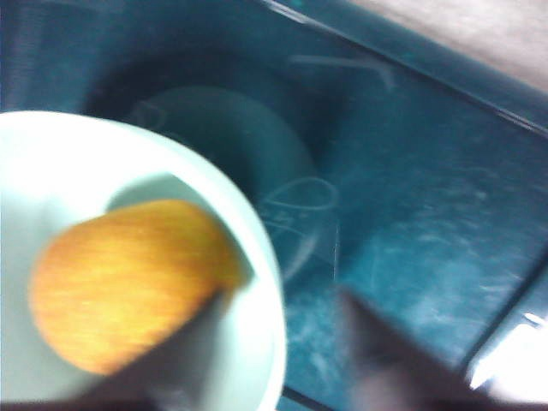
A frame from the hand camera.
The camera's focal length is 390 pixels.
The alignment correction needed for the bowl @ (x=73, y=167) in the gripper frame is 6.9 cm left and 3.8 cm up.
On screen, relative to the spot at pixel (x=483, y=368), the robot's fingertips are higher.
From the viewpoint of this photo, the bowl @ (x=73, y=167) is 12.7 cm away.
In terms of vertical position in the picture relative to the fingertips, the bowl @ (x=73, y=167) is further up.
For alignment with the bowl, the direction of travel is left.
